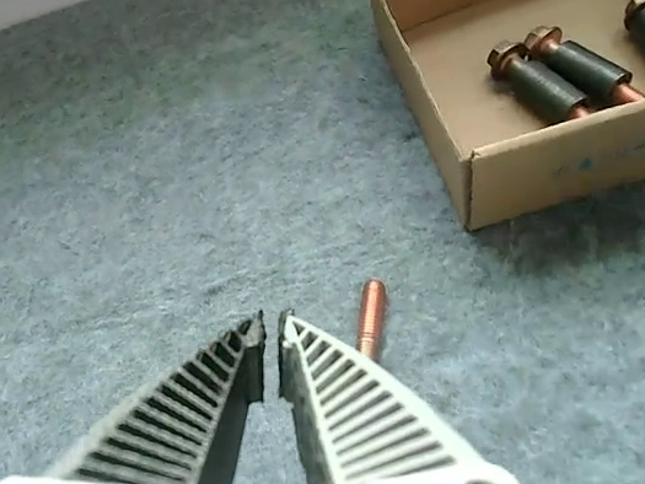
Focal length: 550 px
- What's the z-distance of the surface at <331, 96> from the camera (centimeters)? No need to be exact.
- 32 cm.
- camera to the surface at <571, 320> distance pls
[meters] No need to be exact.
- 0.22 m.
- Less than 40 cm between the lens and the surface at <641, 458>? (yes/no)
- Yes.
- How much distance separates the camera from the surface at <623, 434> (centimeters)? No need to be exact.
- 20 cm.
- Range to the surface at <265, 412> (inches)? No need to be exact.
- 9 in.
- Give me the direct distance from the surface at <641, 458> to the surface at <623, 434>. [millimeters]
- 9 mm.
